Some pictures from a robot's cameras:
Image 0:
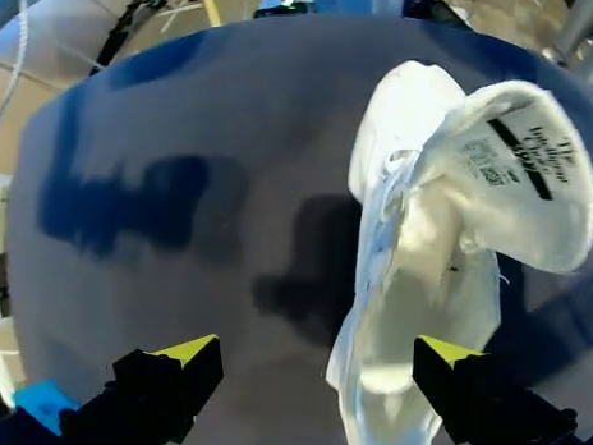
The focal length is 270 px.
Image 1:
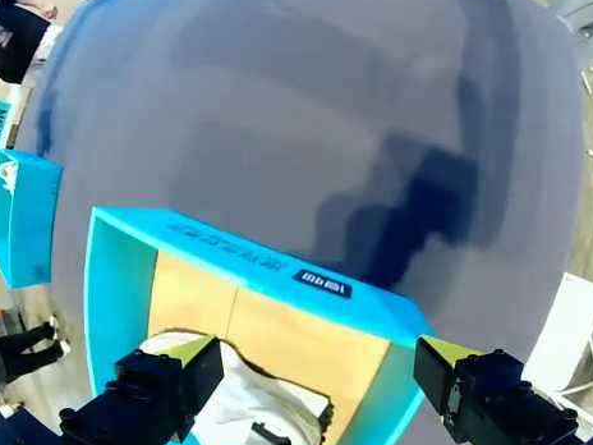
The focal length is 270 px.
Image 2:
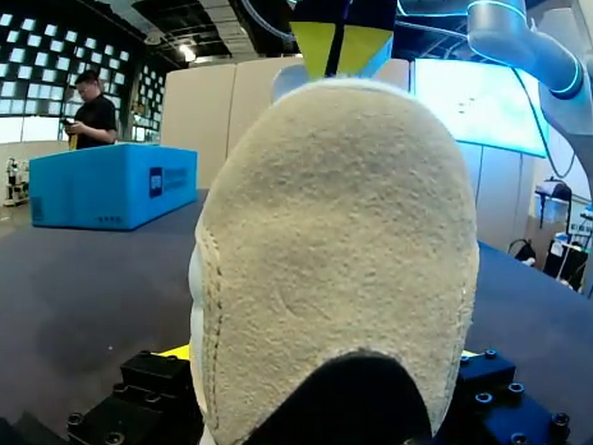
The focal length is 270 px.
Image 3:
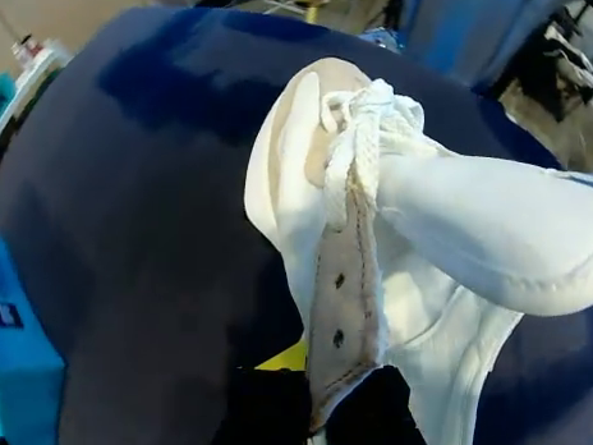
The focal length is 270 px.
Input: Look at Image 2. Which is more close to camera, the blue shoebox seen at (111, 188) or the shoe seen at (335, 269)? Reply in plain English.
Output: Pretty sure it's the shoe.
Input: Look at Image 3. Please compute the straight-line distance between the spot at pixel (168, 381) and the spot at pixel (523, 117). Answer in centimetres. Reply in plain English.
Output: About 203.6 centimeters, straight-line.
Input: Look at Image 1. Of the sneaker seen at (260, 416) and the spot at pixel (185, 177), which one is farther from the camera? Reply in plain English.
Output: The spot at pixel (185, 177), by depth.
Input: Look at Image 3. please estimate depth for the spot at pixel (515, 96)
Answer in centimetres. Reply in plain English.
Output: About 122.9 centimeters.
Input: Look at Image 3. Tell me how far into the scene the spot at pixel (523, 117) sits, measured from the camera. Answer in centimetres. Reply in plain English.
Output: Roughly 117.9 centimeters.
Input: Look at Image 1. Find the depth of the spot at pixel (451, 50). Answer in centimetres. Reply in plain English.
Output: 28.9 centimeters from the camera.
